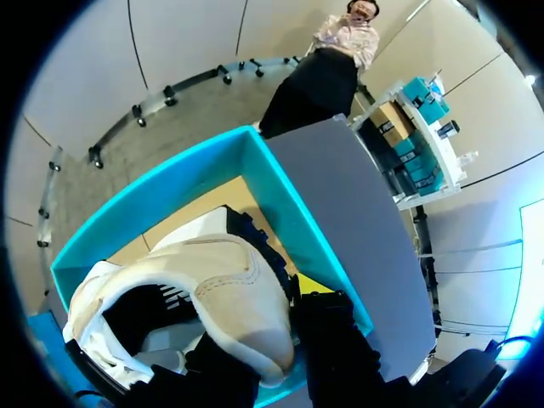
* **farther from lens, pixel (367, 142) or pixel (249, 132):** pixel (367, 142)
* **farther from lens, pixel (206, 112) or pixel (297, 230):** pixel (206, 112)
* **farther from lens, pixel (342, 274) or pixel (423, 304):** pixel (423, 304)
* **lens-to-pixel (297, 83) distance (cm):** 72.4
